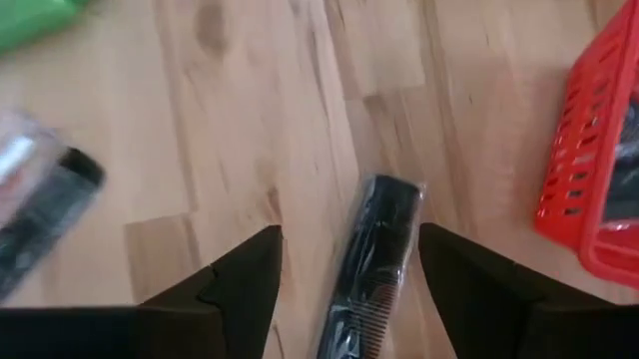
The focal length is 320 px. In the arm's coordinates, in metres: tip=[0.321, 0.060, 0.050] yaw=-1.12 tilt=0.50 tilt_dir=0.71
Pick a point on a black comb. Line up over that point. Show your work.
Black comb: at (364, 261)
Going straight down, the gripper lands at: (361, 229)
Offset right in the picture ≈ 0.002 m
Offset up in the picture ≈ -0.017 m
Picture right, in the arm's axes = (cos(yaw), sin(yaw)) = (cos(-1.12), sin(-1.12)) = (0.436, -0.900)
Picture up, in the arm's axes = (-sin(yaw), cos(yaw)) = (0.900, 0.436)
Move = offset right × picture right + offset up × picture up = 0.002 × (0.436, -0.900) + (-0.017) × (0.900, 0.436) = (-0.014, -0.009) m
Goal = tip + move = (0.321, 0.060) + (-0.014, -0.009) = (0.307, 0.051) m
Length of the move = √((-0.014)² + (-0.009)²) = 0.017 m
Lined up before the move (within 0.02 m)? 0.017 < 0.02, so yes
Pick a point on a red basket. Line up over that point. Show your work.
Red basket: at (599, 189)
Going straight down, the gripper lands at: (361, 229)
Offset right in the picture ≈ 0.083 m
Offset up in the picture ≈ 0.015 m
Picture right, in the arm's axes = (cos(yaw), sin(yaw)) = (cos(-1.12), sin(-1.12)) = (0.436, -0.900)
Picture up, in the arm's axes = (-sin(yaw), cos(yaw)) = (0.900, 0.436)
Move = offset right × picture right + offset up × picture up = 0.083 × (0.436, -0.900) + 0.015 × (0.900, 0.436) = (0.050, -0.068) m
Goal = tip + move = (0.321, 0.060) + (0.050, -0.068) = (0.371, -0.008) m
Length of the move = √(0.050² + (-0.068)²) = 0.084 m
Lined up before the move (within 0.02 m)? 0.084 ≥ 0.02, so no
